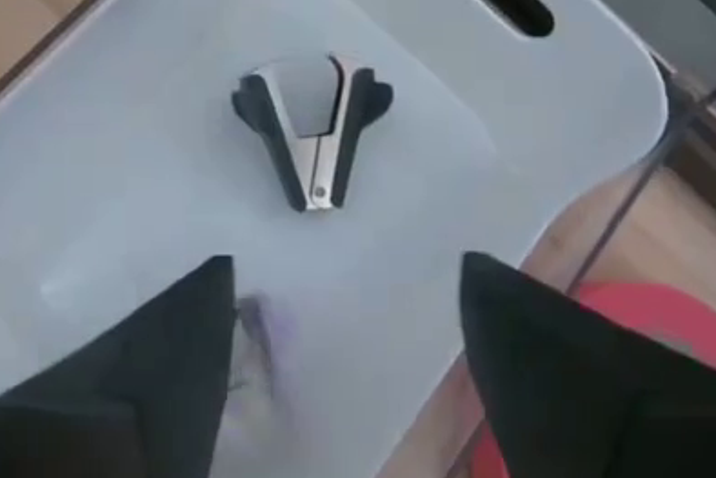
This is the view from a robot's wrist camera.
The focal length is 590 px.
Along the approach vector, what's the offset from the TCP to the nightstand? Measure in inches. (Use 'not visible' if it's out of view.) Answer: not visible
Where in the image can you see a black stapler remover? (Use 'not visible' if it's out of view.) Answer: [322, 171]
Estimate the left/right move needed to align the gripper with the white tray at [84, 213]. Measure in inches. (Use 'not visible' if it's out of view.) Answer: left: 3.3in
